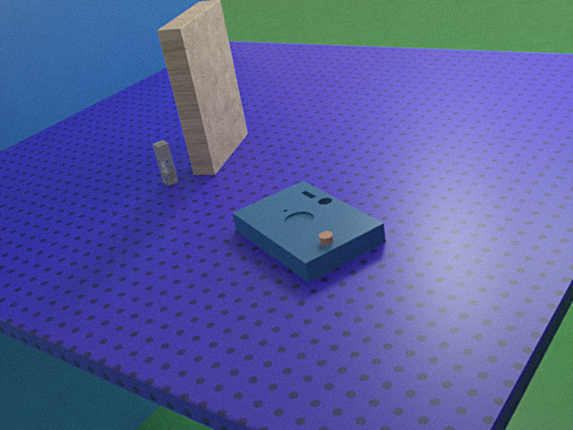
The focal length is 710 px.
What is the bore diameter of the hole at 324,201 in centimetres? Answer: around 1.9 centimetres
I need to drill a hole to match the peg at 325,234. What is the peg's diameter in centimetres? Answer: around 1.7 centimetres
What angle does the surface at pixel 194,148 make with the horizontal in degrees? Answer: around 90°
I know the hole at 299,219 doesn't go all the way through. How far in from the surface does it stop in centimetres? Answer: around 0.4 centimetres
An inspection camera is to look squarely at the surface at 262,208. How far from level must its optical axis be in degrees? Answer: around 90°
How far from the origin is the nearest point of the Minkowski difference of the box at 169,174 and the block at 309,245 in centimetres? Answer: around 20.8 centimetres
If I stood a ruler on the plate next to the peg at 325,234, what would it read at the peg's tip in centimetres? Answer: around 1.0 centimetres
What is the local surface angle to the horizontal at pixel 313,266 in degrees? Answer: around 90°
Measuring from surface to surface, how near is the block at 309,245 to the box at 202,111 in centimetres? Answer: around 18.2 centimetres
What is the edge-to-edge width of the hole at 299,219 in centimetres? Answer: around 3.9 centimetres
